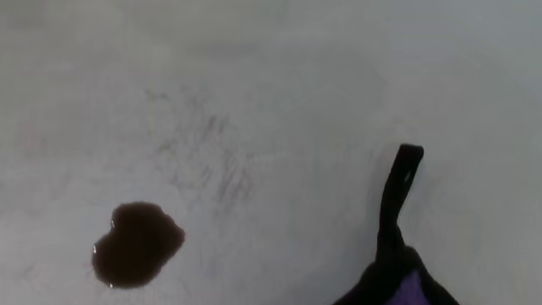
To fit around the stain seen at 136,243, the fingers should spread 35 millimetres.
